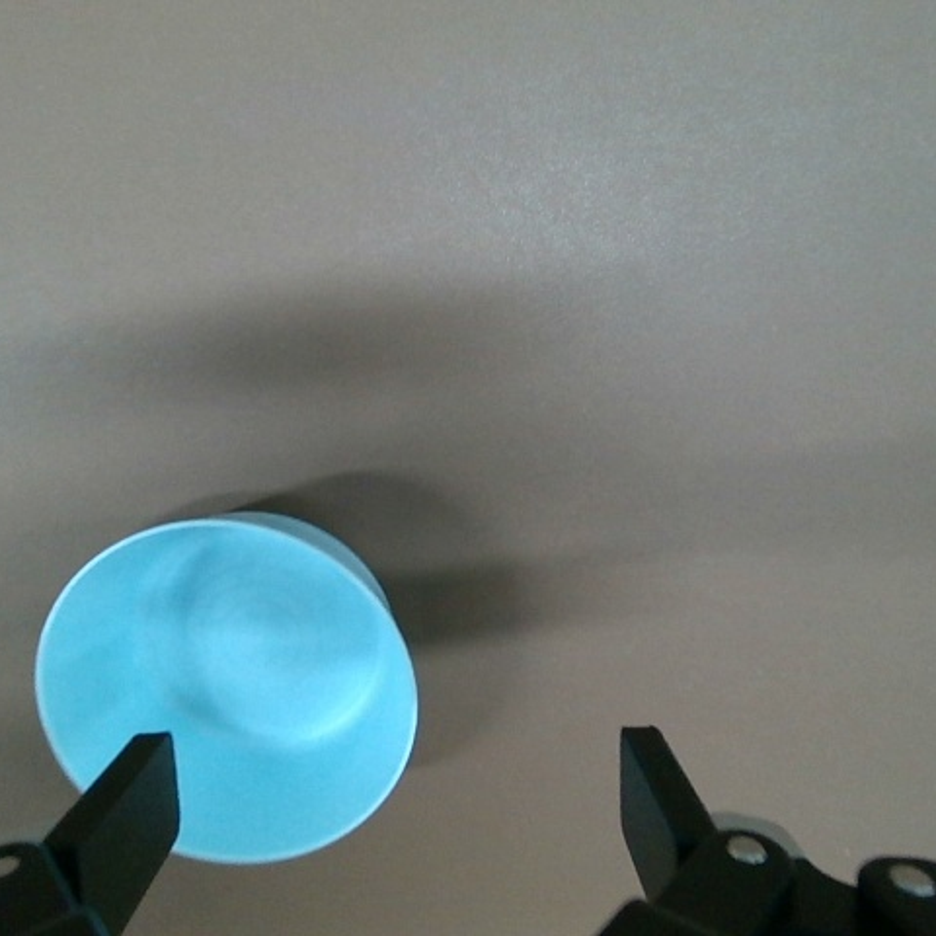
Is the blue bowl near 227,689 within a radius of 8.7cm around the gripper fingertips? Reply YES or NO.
NO
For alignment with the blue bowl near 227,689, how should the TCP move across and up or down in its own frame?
7.2cm left / 3.6cm down
